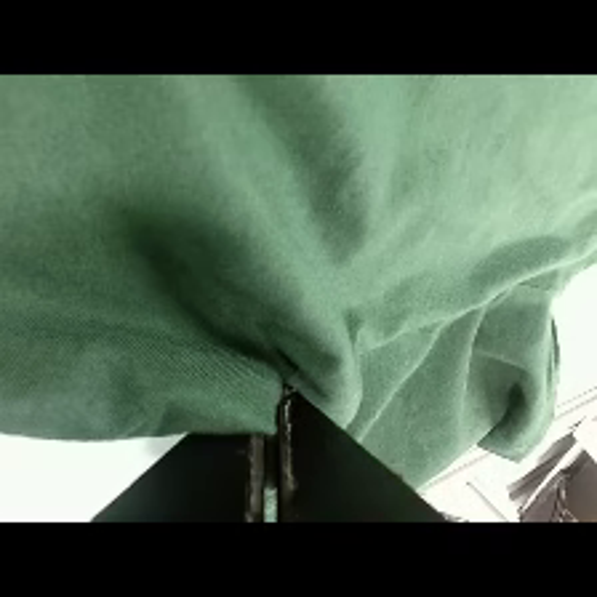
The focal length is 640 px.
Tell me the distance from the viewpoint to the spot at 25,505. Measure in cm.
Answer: Its depth is about 16.7 centimeters.
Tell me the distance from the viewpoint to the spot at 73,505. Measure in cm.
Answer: Its depth is about 17.8 centimeters.
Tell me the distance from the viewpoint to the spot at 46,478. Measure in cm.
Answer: Its depth is about 16.5 centimeters.
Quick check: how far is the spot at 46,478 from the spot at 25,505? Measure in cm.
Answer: Roughly 1.0 centimeters in a straight line.
